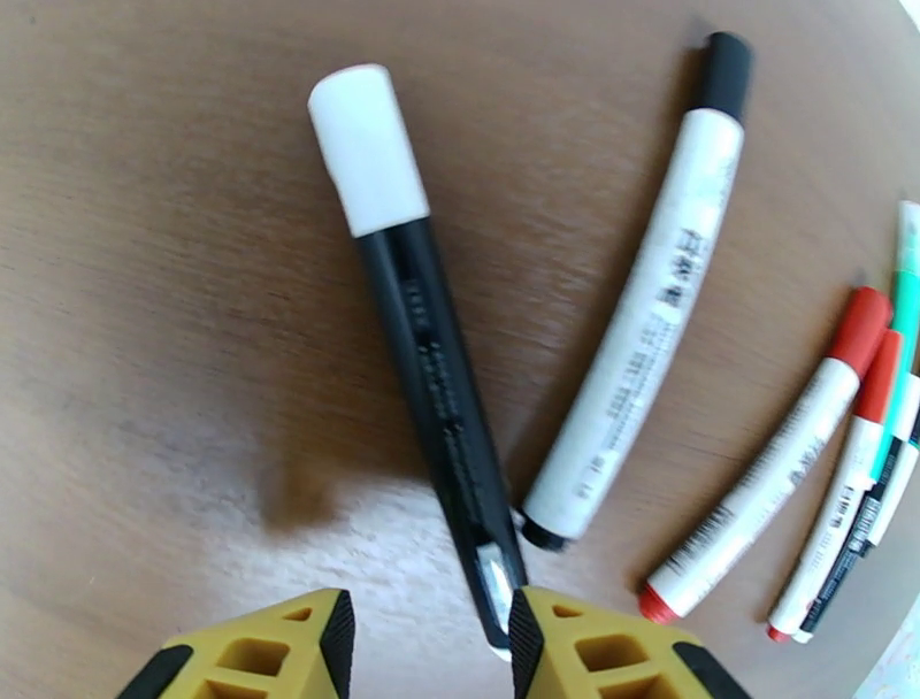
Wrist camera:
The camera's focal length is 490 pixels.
From which side of the photo should a sideways-moving cover start so that the white cap at column 368, row 151 stays visible longer than the black cap at column 728, row 71, left or right?
right
Dragging the black cap at column 728, row 71 to the left in the image: away from the centre or toward the centre?
toward the centre
